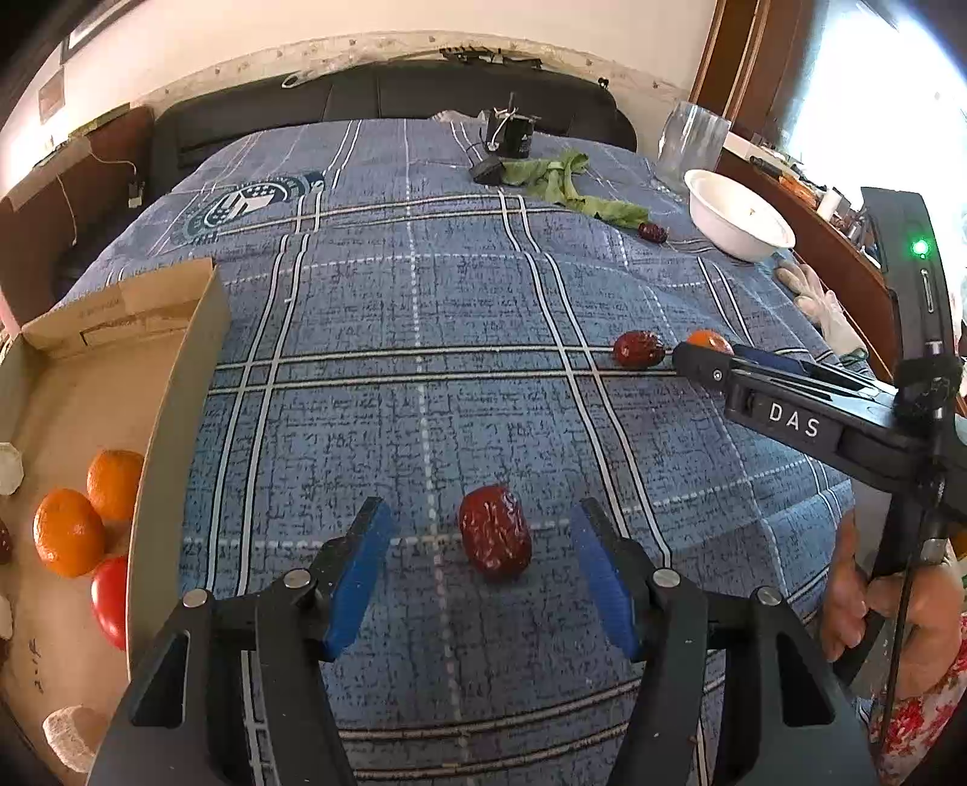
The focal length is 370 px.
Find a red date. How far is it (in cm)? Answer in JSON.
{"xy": [494, 531], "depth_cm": 11.1}
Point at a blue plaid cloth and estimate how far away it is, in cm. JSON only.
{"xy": [423, 315], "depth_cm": 18.2}
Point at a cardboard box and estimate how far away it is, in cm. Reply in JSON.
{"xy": [182, 387], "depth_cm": 10.6}
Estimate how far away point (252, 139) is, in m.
0.359
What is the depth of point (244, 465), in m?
0.122
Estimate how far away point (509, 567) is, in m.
0.108
